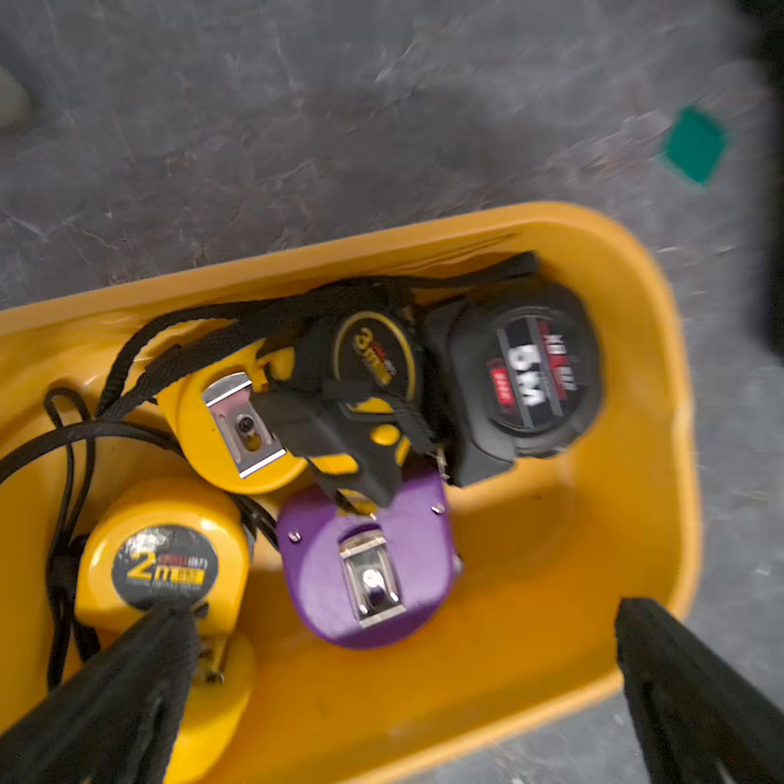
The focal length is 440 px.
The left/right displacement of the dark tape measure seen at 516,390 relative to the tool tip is 0.046 meters right.
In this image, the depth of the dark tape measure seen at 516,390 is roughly 0.166 meters.
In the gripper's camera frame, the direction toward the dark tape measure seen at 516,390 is up.
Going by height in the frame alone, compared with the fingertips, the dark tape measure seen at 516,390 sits higher.
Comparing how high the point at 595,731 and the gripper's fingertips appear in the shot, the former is lower.
